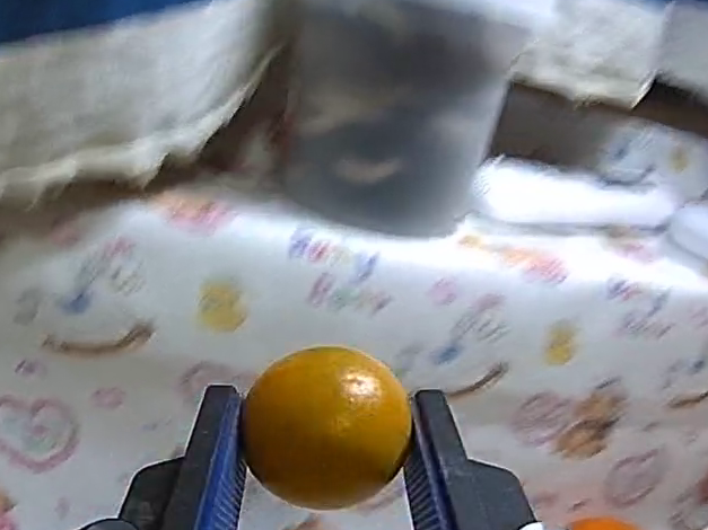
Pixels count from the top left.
If each were laid down on its own shelf, which would need the longer shelf, the small yellow-orange fruit seen at (330, 427) or the lidded plastic tub seen at (387, 84)?

the lidded plastic tub

When packing a bag, which of the small yellow-orange fruit seen at (330, 427) or the lidded plastic tub seen at (387, 84) is the bulkier item to fit in?

the lidded plastic tub

